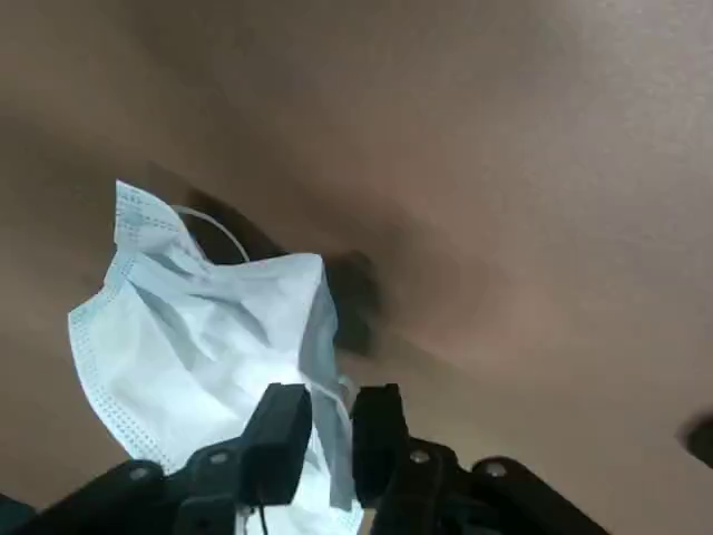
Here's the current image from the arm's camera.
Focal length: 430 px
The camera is 142 mm above the table.
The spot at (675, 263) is 0 mm above the table.
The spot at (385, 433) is 71 mm above the table.
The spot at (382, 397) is 52 mm above the table.
